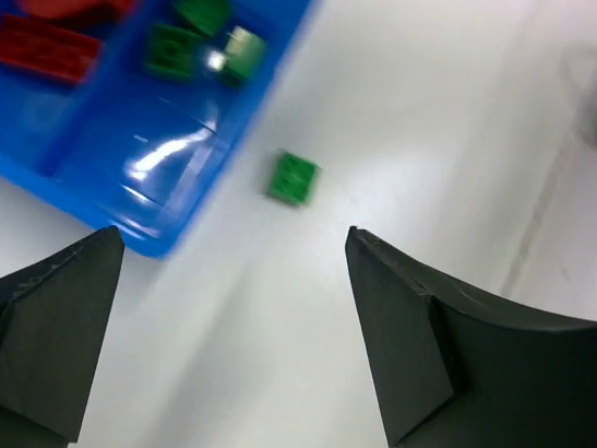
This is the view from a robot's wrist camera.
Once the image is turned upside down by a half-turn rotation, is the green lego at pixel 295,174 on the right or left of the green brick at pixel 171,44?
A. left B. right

A

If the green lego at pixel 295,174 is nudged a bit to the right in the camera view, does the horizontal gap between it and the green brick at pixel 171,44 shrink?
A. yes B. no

B

